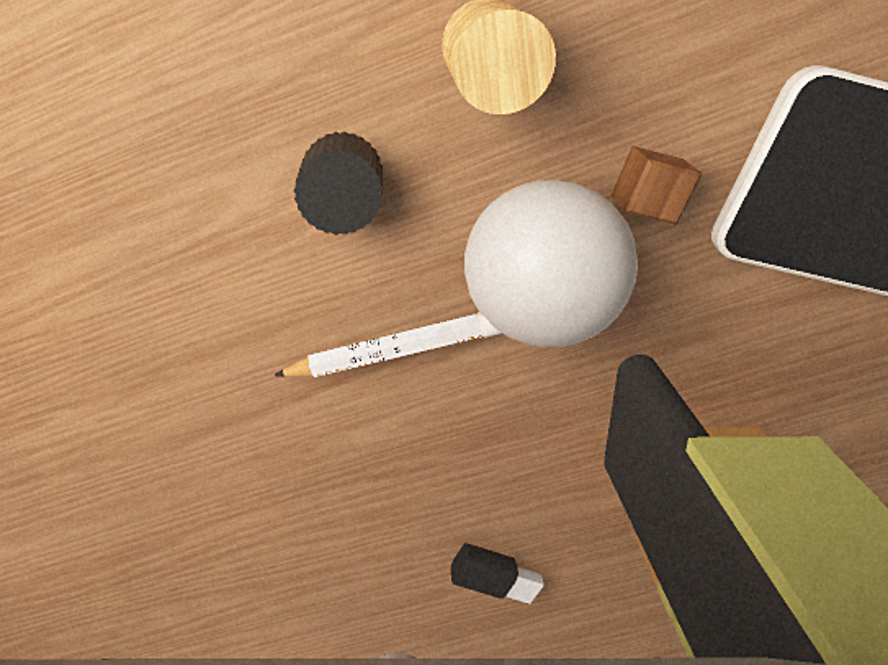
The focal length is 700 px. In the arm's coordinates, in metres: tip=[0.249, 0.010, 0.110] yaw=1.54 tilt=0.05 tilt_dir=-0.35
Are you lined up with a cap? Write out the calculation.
Cap: at (339, 183)
Spot straight below the gripper: (331, 178)
Offset right in the picture ≈ 0.003 m
Offset up in the picture ≈ -0.002 m
Picture right, in the arm's axes = (cos(yaw), sin(yaw)) = (cos(1.54), sin(1.54)) = (0.031, 1.000)
Picture up, in the arm's axes = (-sin(yaw), cos(yaw)) = (-1.000, 0.031)
Move = offset right × picture right + offset up × picture up = 0.003 × (0.031, 1.000) + (-0.002) × (-1.000, 0.031) = (0.002, 0.003) m
Target = tip + move = (0.249, 0.010) + (0.002, 0.003) = (0.251, 0.013) m
Length of the move = √(0.002² + 0.003²) = 0.004 m
Lined up (within 0.02 m)? 0.004 < 0.02, so yes
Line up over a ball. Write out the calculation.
Ball: at (550, 263)
Spot straight below the gripper: (331, 178)
Offset right in the picture ≈ 0.068 m
Offset up in the picture ≈ -0.018 m
Picture right, in the arm's axes = (cos(yaw), sin(yaw)) = (cos(1.54), sin(1.54)) = (0.031, 1.000)
Picture up, in the arm's axes = (-sin(yaw), cos(yaw)) = (-1.000, 0.031)
Move = offset right × picture right + offset up × picture up = 0.068 × (0.031, 1.000) + (-0.018) × (-1.000, 0.031) = (0.020, 0.067) m
Target = tip + move = (0.249, 0.010) + (0.020, 0.067) = (0.269, 0.077) m
Length of the move = √(0.020² + 0.067²) = 0.070 m
Lined up to begin with (within 0.02 m)? 0.070 ≥ 0.02, so no
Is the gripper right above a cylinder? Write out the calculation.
Cylinder: at (497, 54)
Spot straight below the gripper: (331, 178)
Offset right in the picture ≈ 0.050 m
Offset up in the picture ≈ 0.041 m
Picture right, in the arm's axes = (cos(yaw), sin(yaw)) = (cos(1.54), sin(1.54)) = (0.031, 1.000)
Picture up, in the arm's axes = (-sin(yaw), cos(yaw)) = (-1.000, 0.031)
Move = offset right × picture right + offset up × picture up = 0.050 × (0.031, 1.000) + 0.041 × (-1.000, 0.031) = (-0.039, 0.051) m
Target = tip + move = (0.249, 0.010) + (-0.039, 0.051) = (0.210, 0.061) m
Length of the move = √((-0.039)² + 0.051²) = 0.064 m
Lined up (within 0.02 m)? 0.064 ≥ 0.02, so no
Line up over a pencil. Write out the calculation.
Pencil: at (391, 347)
Spot straight below the gripper: (331, 178)
Offset right in the picture ≈ 0.020 m
Offset up in the picture ≈ -0.074 m
Picture right, in the arm's axes = (cos(yaw), sin(yaw)) = (cos(1.54), sin(1.54)) = (0.031, 1.000)
Picture up, in the arm's axes = (-sin(yaw), cos(yaw)) = (-1.000, 0.031)
Move = offset right × picture right + offset up × picture up = 0.020 × (0.031, 1.000) + (-0.074) × (-1.000, 0.031) = (0.075, 0.018) m
Target = tip + move = (0.249, 0.010) + (0.075, 0.018) = (0.324, 0.028) m
Length of the move = √(0.075² + 0.018²) = 0.077 m
Lined up to begin with (within 0.02 m)? 0.077 ≥ 0.02, so no
